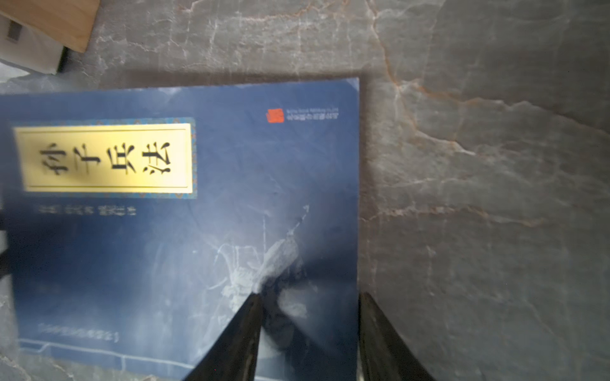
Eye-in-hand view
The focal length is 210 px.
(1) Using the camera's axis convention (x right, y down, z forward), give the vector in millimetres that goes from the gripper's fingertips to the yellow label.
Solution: (-84, -62, 8)
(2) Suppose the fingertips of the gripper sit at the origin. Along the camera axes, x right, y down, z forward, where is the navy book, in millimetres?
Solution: (-60, -45, 6)
